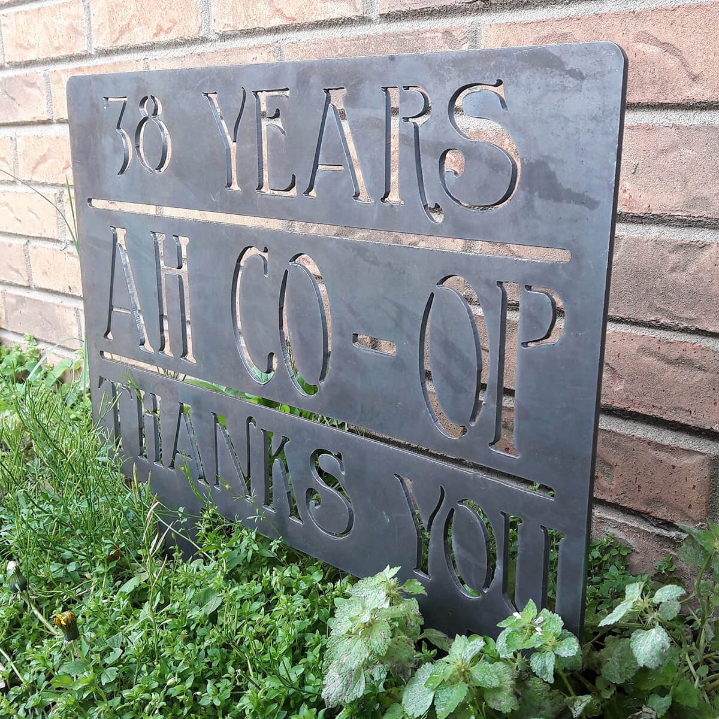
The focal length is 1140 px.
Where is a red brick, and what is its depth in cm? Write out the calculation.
Location: (380, 45)
Edges: (283, 52), (466, 38)
Size in pixels = sqrt((466 - 283)^2 + (52 - 38)^2) = 184 px
True size: about 14.7 cm
Distance = focal length * true size / size in pixels = 1140 * 14.7 / 184 = 91.1 cm
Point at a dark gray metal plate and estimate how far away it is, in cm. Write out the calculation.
Location: (357, 289)
Edges: (132, 73), (586, 548)
Size in pixels = sqrt((586 - 132)^2 + (548 - 73)^2) = 657 px
True size: about 45.7 cm
Distance = focal length * true size / size in pixels = 1140 * 45.7 / 657 = 79.3 cm
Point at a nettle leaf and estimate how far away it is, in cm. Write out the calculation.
Location: (624, 604)
Edges: (603, 626), (643, 582)
Size in pixels = sqrt((643 - 603)^2 + (626 - 582)^2) = 59 px
True size: about 3.6 cm
Distance = focal length * true size / size in pixels = 1140 * 3.6 / 59 = 69.6 cm
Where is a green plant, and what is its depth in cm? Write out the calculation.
Location: (371, 640)
Edges: (343, 715), (398, 568)
Size in pixels = sqrt((398 - 343)^2 + (715 - 568)^2) = 157 px
True size: about 9.8 cm
Distance = focal length * true size / size in pixels = 1140 * 9.8 / 157 = 71.2 cm
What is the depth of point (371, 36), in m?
0.923
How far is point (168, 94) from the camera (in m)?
0.891
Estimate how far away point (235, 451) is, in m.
0.903
